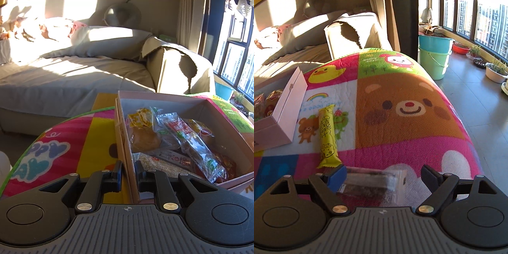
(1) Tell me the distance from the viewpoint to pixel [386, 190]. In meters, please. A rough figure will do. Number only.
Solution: 0.16
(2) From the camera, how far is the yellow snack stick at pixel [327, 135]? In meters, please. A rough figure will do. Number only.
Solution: 0.21
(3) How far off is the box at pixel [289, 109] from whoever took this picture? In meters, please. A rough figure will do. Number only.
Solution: 0.24
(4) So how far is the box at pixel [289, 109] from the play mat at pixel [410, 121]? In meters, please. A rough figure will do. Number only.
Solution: 0.23
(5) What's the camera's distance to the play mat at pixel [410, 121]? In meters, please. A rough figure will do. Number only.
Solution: 0.23
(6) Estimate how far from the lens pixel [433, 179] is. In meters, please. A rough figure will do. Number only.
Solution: 0.10
